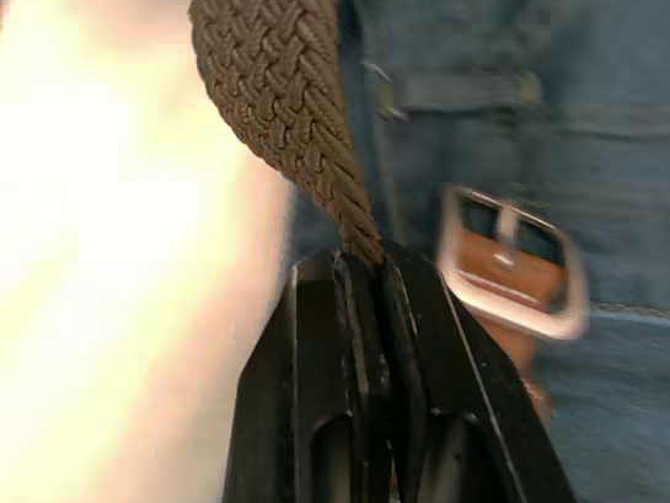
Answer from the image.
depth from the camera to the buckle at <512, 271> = 13 centimeters
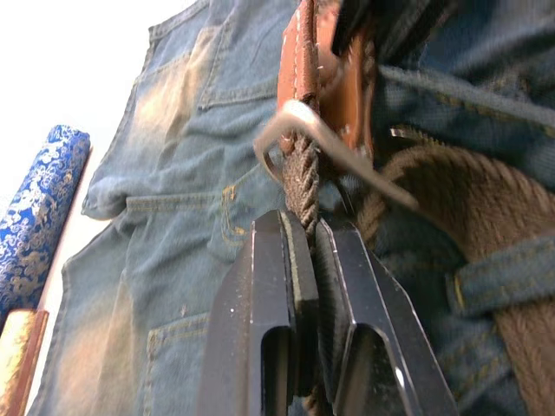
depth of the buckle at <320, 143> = 9 centimeters
